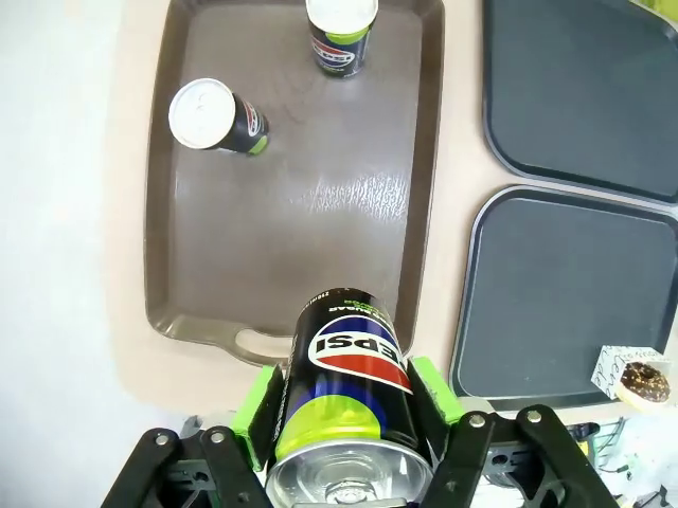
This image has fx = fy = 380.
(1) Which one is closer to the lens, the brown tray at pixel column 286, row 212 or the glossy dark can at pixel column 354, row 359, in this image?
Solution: The brown tray at pixel column 286, row 212 and the glossy dark can at pixel column 354, row 359 differ in depth, and the closer of them is the glossy dark can.
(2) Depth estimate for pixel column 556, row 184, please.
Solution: The distance from the camera to pixel column 556, row 184 is 36.7 centimetres.
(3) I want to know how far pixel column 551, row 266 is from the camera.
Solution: The camera depth at pixel column 551, row 266 is 38.5 centimetres.
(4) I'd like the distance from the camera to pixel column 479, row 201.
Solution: From where the picture was taken, pixel column 479, row 201 is about 37.6 centimetres away.
